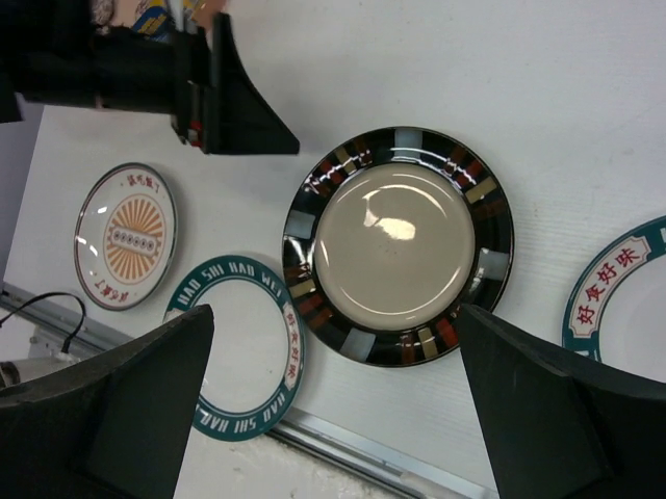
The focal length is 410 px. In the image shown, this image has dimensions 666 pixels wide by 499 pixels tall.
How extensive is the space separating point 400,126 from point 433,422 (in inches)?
10.61

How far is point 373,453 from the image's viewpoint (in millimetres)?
380

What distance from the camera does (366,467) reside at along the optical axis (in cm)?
38.1

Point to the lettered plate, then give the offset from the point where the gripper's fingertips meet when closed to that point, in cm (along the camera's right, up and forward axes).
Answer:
(240, 359), offset (-10.6, -9.5, 30.5)

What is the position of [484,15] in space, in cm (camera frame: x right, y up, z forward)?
(13.7, 22.3, 38.1)

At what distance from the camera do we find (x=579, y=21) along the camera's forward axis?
1.132 ft

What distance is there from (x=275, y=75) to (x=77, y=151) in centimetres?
37.3

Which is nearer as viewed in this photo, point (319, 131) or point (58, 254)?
point (319, 131)

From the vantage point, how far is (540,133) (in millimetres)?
348

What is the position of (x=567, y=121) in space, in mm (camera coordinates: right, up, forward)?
(192, 110, 340)

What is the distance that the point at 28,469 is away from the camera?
0.06 m

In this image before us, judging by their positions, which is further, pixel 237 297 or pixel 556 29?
pixel 237 297

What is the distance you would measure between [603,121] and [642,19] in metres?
0.09

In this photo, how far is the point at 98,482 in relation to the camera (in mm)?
78

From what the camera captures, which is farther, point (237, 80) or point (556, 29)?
point (556, 29)

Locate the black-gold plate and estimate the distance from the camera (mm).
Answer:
(398, 244), 390 mm

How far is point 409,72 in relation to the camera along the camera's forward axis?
407 mm

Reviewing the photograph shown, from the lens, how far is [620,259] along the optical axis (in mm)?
302

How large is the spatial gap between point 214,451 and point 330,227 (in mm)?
281
